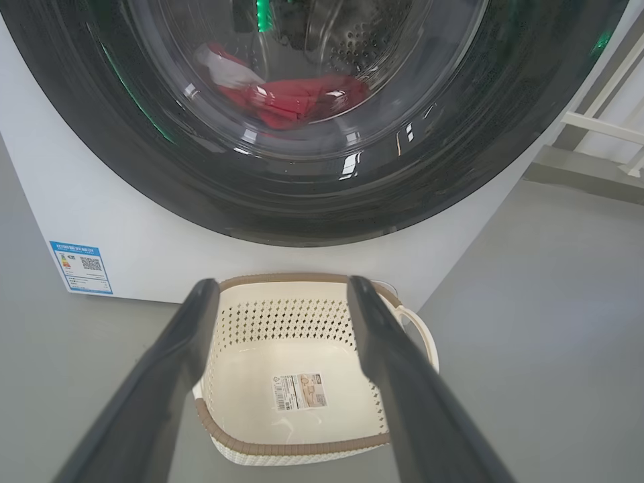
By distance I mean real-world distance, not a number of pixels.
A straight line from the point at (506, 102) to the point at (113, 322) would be 606mm long.
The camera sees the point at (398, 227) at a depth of 394mm.
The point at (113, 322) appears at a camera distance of 503mm.
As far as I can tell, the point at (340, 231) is 388mm from the camera.
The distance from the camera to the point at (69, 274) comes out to 466mm.
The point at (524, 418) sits 583mm from the camera.
